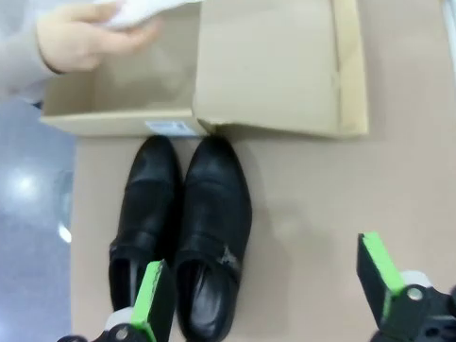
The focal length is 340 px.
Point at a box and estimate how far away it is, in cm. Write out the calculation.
Location: (268, 58)
Opposite edges: (204, 2), (204, 133)
Span in pixels = 133 - 2 = 131 px
Actual span ~ 16.4 cm
Depth = focal length * actual span / span in pixels = 340 * 16.4 / 131 = 42.6 cm
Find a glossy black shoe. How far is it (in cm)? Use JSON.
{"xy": [216, 213], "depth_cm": 41.6}
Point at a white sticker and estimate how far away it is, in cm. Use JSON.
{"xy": [167, 128], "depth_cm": 42.9}
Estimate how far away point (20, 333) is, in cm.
158.0
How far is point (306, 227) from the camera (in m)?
0.444
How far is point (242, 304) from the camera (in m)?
0.450
